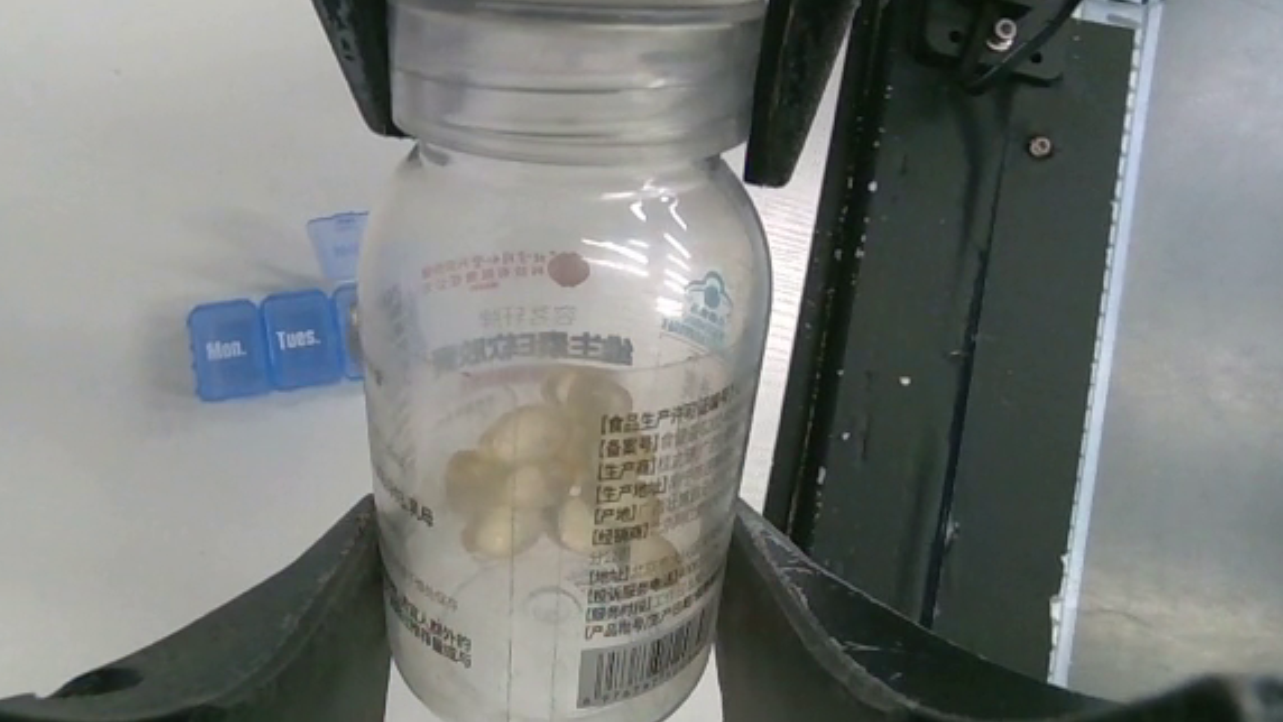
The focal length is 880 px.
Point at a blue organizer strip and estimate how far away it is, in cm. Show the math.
Position in the image: (274, 341)
Endpoints: (297, 293), (309, 386)
Size in pixels = √((309 − 297)² + (386 − 293)²) = 94 px
True size ≈ 3.8 cm
Depth = focal length × true size / size in pixels = 880 × 3.8 / 94 = 35.6 cm
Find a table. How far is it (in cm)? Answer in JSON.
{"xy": [50, 68], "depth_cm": 37.1}
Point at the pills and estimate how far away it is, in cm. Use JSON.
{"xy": [521, 471], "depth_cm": 10.0}
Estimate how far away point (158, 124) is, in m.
0.374
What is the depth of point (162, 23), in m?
0.377
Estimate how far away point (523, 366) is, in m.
0.094
